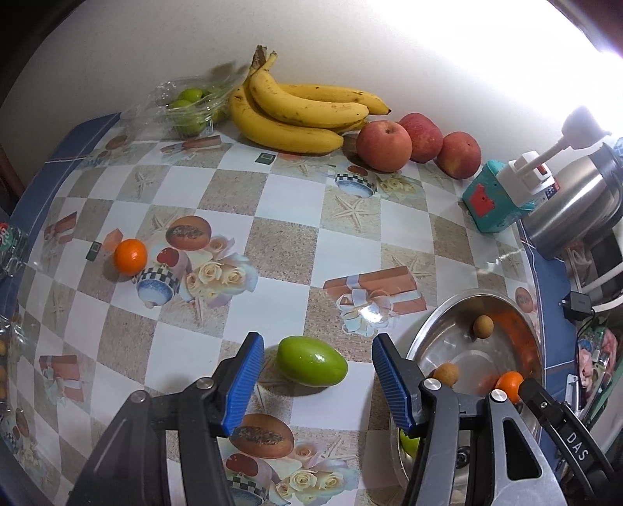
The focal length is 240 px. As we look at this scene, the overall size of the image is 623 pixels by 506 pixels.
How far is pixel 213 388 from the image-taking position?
0.07 metres

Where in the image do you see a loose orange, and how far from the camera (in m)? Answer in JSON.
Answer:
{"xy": [130, 255], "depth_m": 0.168}

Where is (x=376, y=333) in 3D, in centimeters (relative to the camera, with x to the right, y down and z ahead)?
(5.4, 5.3, 20.3)

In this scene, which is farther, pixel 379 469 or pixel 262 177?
pixel 262 177

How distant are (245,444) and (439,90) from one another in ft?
1.70

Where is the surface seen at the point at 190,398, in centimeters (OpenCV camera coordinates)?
(-4.2, 4.2, 6.4)

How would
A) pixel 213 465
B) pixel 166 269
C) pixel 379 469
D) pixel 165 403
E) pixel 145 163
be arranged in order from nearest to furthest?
pixel 213 465 → pixel 165 403 → pixel 379 469 → pixel 166 269 → pixel 145 163

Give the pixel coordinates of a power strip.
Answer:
[524,183]

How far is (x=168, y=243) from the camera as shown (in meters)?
0.21

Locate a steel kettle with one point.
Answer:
[576,210]

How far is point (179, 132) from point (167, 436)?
1.228 ft

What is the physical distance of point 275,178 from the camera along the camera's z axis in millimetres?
250

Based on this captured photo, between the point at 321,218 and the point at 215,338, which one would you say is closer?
the point at 215,338

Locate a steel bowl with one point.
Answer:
[428, 343]

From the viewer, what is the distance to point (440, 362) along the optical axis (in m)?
0.20

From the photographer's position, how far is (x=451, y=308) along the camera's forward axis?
0.623 ft

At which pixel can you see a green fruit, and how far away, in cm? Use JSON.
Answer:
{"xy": [312, 367], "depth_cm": 15.4}

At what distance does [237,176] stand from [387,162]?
7.02 inches

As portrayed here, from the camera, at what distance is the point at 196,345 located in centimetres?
17.6

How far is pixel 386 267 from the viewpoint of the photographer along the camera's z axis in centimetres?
22.9

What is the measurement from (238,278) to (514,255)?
0.39 metres

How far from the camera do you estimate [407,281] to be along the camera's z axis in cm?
22.6
